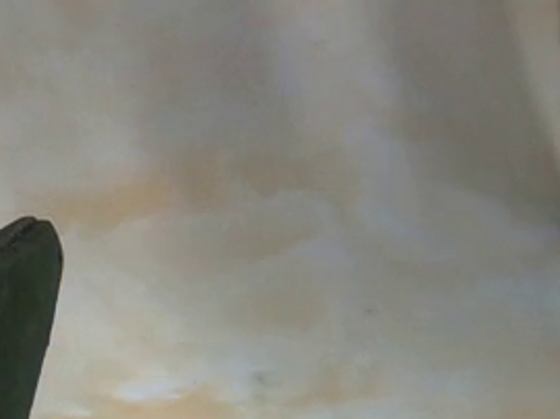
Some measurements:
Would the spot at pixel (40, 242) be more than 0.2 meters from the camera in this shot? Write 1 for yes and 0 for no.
0

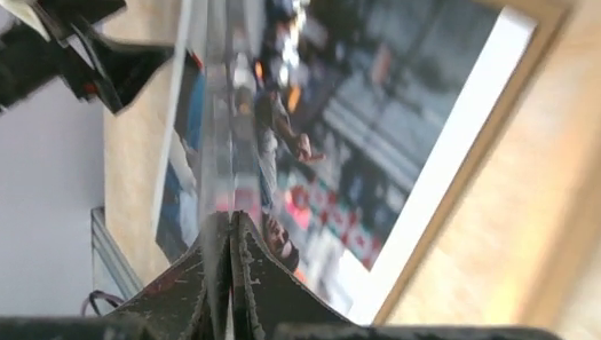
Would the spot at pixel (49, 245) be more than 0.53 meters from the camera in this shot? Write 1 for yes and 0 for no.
1

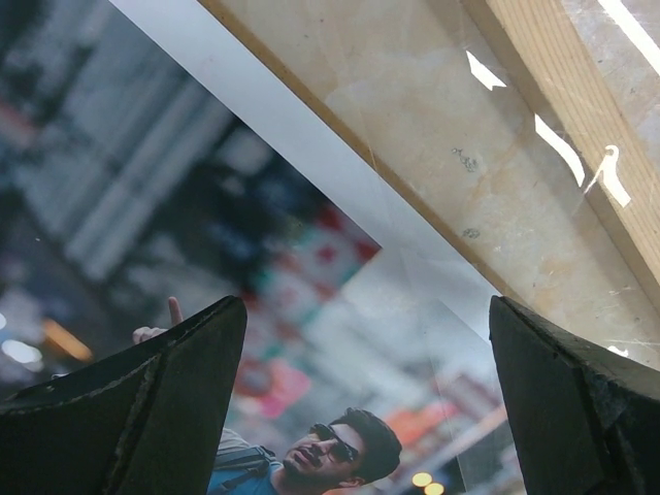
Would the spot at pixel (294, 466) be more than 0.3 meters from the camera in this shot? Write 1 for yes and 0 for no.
0

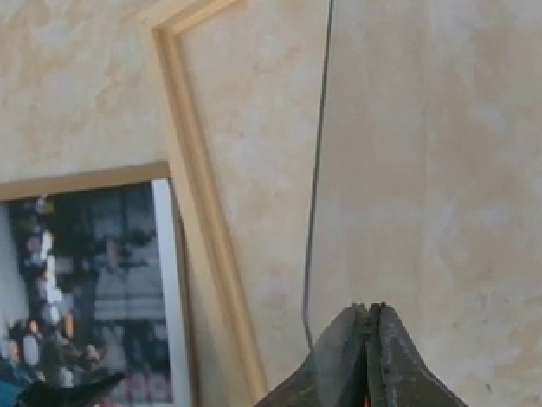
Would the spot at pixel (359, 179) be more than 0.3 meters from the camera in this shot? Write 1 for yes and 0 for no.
1

